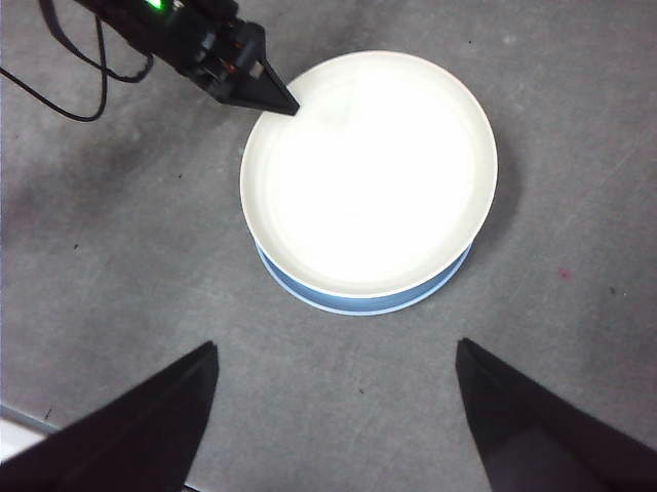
Along the image's vertical axis, the white plate @ [368, 189] is displaced from the blue plate @ [371, 306] in this direction: up.
Horizontal direction the white plate @ [368, 189] must be moved in the image to align with the gripper: left.
On the horizontal axis of the image, the gripper is positioned relative to the blue plate @ [371, 306] on the left.
